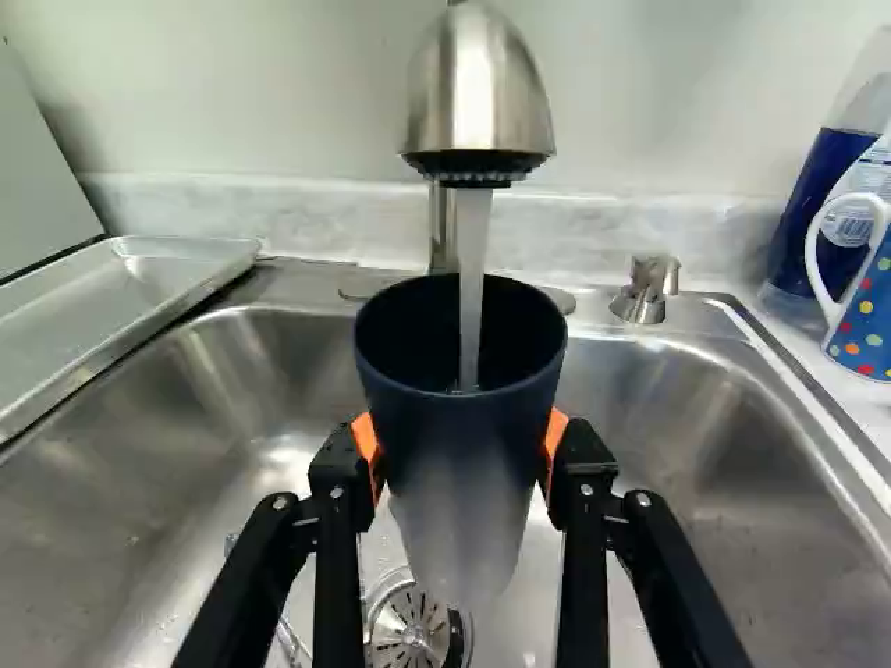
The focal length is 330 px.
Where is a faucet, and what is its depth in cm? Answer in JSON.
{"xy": [638, 302], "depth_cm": 32.8}
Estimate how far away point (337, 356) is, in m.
0.376
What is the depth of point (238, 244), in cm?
42.0
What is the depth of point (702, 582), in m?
0.091
